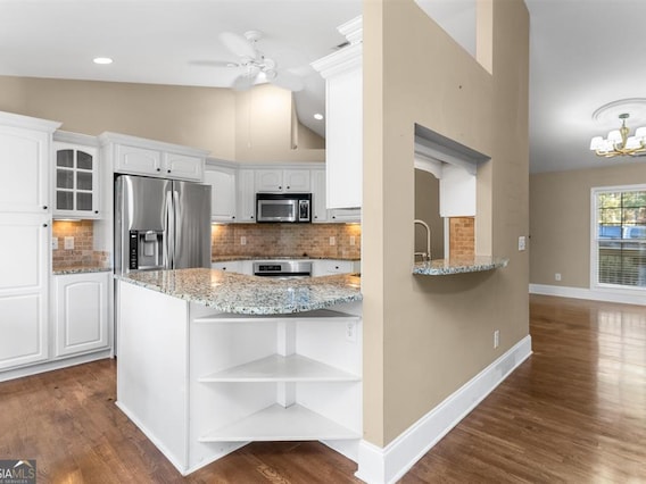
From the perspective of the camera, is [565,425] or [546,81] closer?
[565,425]

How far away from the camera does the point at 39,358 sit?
10.5ft

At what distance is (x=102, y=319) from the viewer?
3.58 m

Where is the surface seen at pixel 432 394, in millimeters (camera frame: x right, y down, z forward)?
(641, 892, 2191)

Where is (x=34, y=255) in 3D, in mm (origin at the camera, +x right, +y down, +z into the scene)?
(-2386, 108, 3154)

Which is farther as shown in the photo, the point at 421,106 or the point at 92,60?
the point at 92,60

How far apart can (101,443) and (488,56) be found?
3.70 meters

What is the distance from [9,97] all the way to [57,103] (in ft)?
1.26

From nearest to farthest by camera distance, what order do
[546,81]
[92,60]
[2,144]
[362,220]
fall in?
[362,220]
[2,144]
[92,60]
[546,81]

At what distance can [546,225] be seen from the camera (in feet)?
22.8

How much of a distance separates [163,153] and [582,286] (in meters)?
6.98

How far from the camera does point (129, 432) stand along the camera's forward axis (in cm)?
225

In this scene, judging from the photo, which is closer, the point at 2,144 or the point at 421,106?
the point at 421,106

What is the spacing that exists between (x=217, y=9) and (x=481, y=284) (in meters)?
2.93

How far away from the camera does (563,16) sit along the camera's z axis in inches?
136

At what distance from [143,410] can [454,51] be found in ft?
9.59

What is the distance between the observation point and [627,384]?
9.65 feet

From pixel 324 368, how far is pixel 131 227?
8.47 feet

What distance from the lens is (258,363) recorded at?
215cm

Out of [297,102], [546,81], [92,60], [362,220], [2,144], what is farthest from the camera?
[297,102]

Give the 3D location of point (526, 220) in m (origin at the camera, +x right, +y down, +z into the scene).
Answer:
(2.00, -0.21, 3.68)

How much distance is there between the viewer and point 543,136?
564 centimetres

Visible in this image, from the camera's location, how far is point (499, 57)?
304 centimetres
